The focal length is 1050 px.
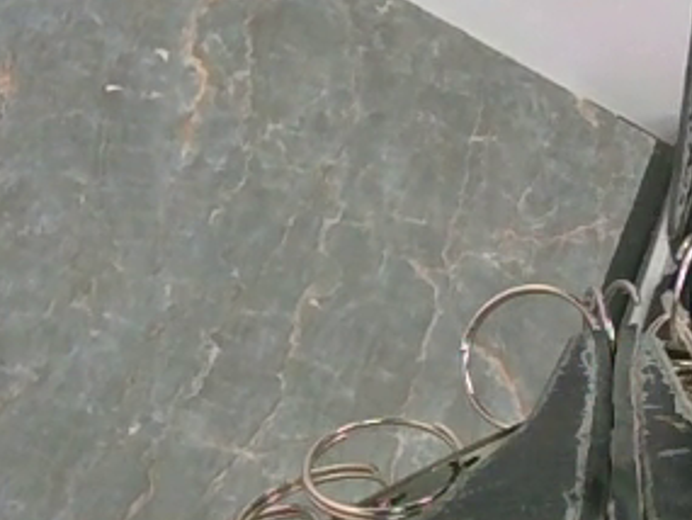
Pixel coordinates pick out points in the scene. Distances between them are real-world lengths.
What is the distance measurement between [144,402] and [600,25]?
47.1 centimetres

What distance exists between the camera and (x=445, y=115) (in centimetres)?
75.5

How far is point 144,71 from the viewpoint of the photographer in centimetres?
70.2

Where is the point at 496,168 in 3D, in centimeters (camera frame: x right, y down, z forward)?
(10.5, -6.4, 73.4)

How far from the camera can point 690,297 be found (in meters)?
0.153

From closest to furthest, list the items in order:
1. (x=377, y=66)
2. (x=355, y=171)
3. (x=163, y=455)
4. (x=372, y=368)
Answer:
1. (x=163, y=455)
2. (x=372, y=368)
3. (x=355, y=171)
4. (x=377, y=66)

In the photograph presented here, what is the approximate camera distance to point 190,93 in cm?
70.1

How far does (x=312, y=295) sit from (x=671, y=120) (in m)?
0.384

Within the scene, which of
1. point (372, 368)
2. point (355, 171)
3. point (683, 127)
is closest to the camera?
point (683, 127)

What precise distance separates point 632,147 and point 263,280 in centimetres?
33.0

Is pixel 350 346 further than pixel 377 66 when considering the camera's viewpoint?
No

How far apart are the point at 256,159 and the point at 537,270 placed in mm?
189

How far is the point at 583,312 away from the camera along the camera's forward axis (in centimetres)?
61.3

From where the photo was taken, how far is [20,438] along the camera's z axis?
0.532m

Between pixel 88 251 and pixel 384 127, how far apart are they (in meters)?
0.218

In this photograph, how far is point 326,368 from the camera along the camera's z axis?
59.5 cm

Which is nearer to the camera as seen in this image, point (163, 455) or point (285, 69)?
point (163, 455)

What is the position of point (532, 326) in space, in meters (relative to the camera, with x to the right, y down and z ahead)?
(0.116, 0.042, 0.651)

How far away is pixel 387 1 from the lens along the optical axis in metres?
0.819

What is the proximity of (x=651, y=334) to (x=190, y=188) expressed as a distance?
20.78 inches

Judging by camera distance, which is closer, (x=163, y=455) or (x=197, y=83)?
(x=163, y=455)

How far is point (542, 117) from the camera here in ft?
2.574

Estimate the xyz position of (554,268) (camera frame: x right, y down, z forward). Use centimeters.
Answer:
(13.7, 0.6, 68.7)
